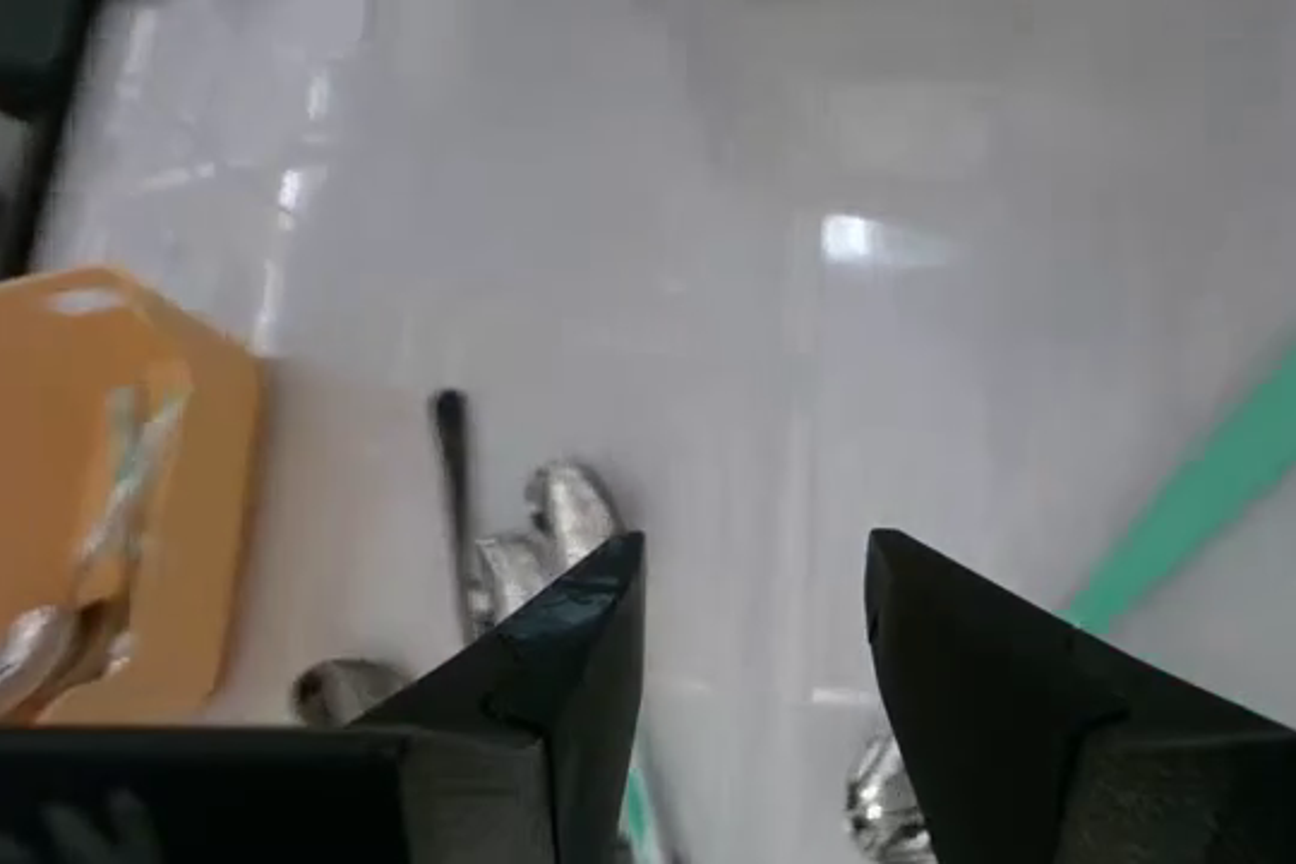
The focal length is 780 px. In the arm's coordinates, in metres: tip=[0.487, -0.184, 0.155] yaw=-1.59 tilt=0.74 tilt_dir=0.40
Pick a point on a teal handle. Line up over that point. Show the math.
Teal handle: pixel (1278, 423)
Going straight down, the gripper lands at: (878, 641)
Error right in the picture ≈ 0.114 m
Error up in the picture ≈ 0.054 m
Picture right, in the arm's axes = (cos(yaw), sin(yaw)) = (cos(-1.59), sin(-1.59)) = (-0.019, -1.000)
Picture up, in the arm's axes = (-sin(yaw), cos(yaw)) = (1.000, -0.019)
Move = error right × picture right + error up × picture up = 0.114 × (-0.019, -1.000) + 0.054 × (1.000, -0.019) = (0.052, -0.115) m
Goal = tip + move = (0.487, -0.184) + (0.052, -0.115) = (0.539, -0.299) m
Distance to move = √(0.052² + (-0.115)²) = 0.126 m
Lined up to begin with (within 0.02 m)? 0.126 ≥ 0.02, so no
